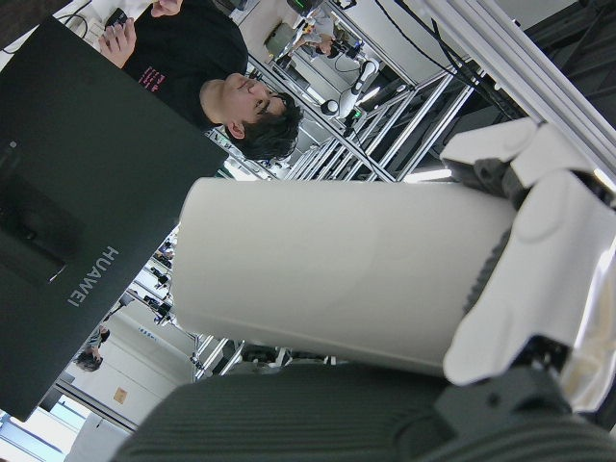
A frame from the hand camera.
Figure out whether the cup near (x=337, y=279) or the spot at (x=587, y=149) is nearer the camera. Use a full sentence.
When the spot at (x=587, y=149) and the cup near (x=337, y=279) are compared by distance to the camera, the closer is the cup near (x=337, y=279).
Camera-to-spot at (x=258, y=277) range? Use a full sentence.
The spot at (x=258, y=277) lies at roughly 12.2 cm from the camera.
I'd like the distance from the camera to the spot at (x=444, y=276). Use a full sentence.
The depth of the spot at (x=444, y=276) is 11.1 cm.
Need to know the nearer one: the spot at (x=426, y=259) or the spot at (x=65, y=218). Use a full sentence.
Looking at the spot at (x=426, y=259) and the spot at (x=65, y=218), the camera sits closer to the spot at (x=426, y=259).
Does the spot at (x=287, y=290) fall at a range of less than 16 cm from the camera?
yes
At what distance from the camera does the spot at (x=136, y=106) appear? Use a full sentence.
Measured from the camera, the spot at (x=136, y=106) is 63.1 cm away.
